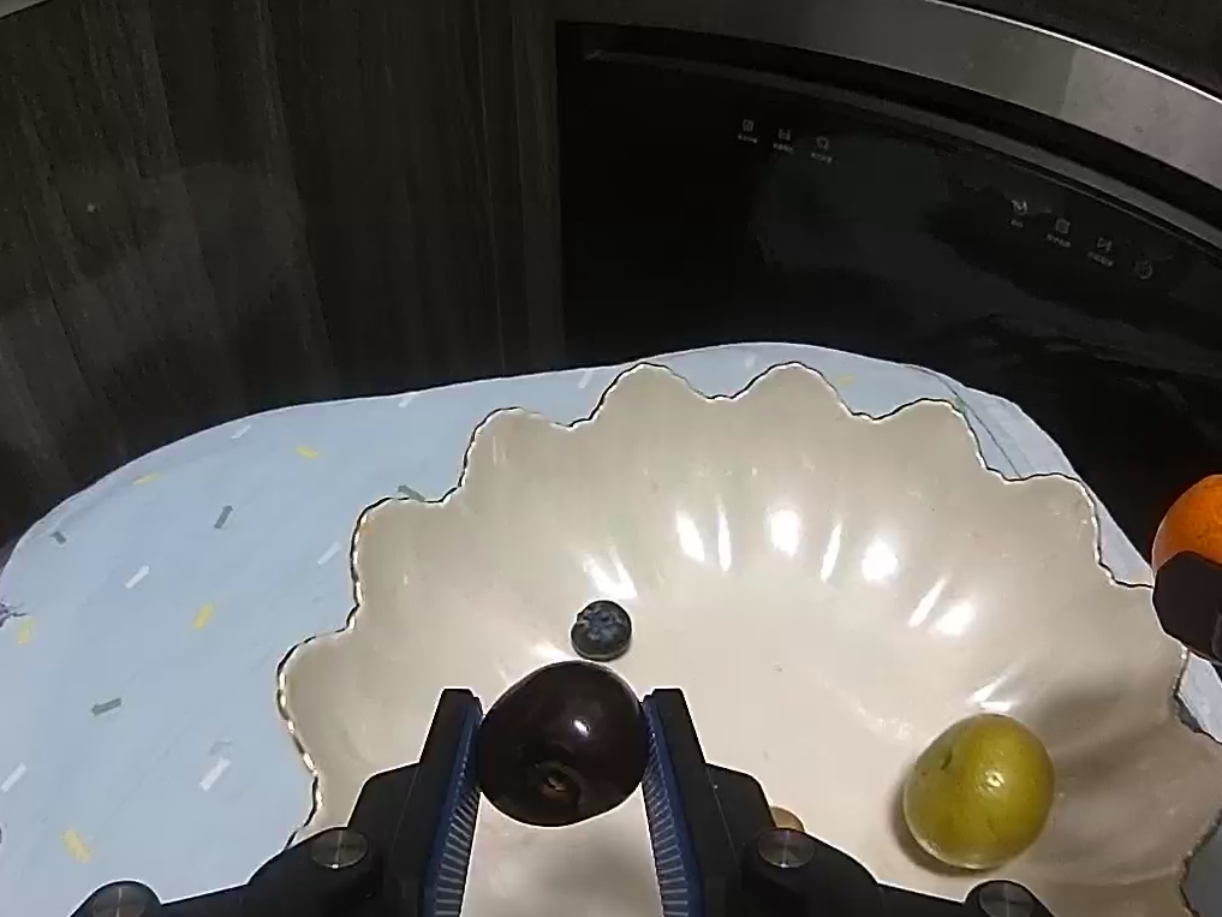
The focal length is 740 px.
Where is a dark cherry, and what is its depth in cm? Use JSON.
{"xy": [565, 744], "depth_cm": 10.3}
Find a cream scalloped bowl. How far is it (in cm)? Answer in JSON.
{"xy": [839, 587], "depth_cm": 27.6}
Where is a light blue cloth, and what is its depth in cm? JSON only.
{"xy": [118, 727], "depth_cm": 24.7}
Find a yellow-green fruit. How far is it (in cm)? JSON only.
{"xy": [978, 793], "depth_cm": 17.3}
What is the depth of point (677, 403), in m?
0.288
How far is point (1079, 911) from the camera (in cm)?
15.6
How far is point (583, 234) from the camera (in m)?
0.598
